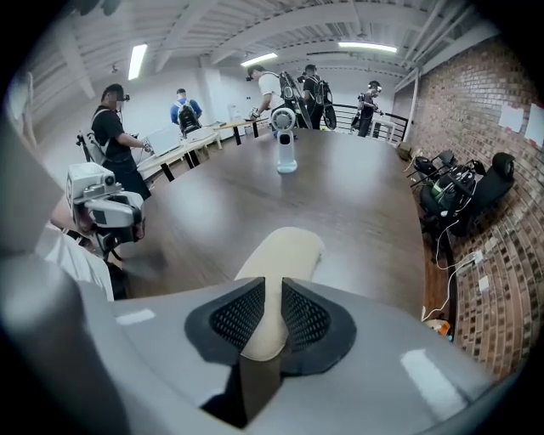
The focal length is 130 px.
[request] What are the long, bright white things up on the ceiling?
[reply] Ceiling lights.
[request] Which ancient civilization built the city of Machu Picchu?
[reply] The Inca built Machu Picchu in the 15th century.
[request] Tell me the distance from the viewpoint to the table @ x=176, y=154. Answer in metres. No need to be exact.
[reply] 0.96m from the camera.
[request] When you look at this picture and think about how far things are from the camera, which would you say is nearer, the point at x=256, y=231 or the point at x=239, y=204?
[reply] The point at x=256, y=231.
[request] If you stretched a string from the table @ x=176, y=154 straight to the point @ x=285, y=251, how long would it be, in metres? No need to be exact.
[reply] Around 1.38m, point to point.
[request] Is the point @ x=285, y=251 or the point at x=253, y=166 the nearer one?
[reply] Looks like the point @ x=285, y=251.
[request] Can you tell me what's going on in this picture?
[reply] A fisheye view past a gripper shows a pale rounded object on a big brown surface, with several people wearing gear standing around a white room.
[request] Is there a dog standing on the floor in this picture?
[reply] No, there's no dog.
